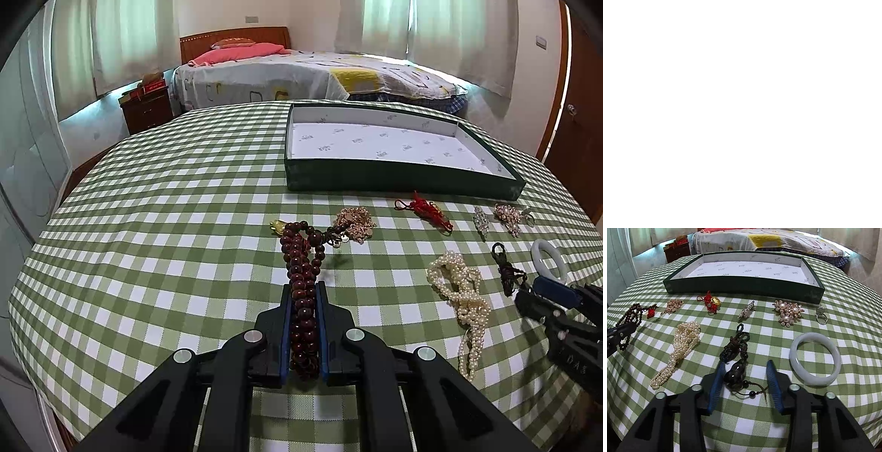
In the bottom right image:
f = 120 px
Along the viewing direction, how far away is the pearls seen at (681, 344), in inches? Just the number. 6
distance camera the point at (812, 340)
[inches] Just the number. 6
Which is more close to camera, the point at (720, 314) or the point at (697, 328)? point at (697, 328)
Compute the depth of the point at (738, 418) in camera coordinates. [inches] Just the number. 4
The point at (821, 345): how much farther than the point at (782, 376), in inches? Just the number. 2
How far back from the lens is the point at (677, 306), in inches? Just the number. 8
